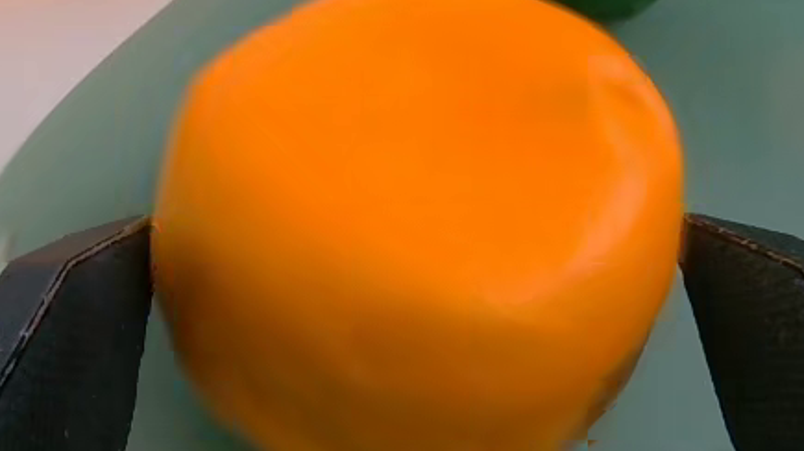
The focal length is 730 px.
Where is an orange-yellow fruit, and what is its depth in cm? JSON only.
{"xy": [418, 215], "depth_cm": 7.4}
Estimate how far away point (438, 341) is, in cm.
7.0
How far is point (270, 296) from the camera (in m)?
0.075
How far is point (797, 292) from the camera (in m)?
0.073
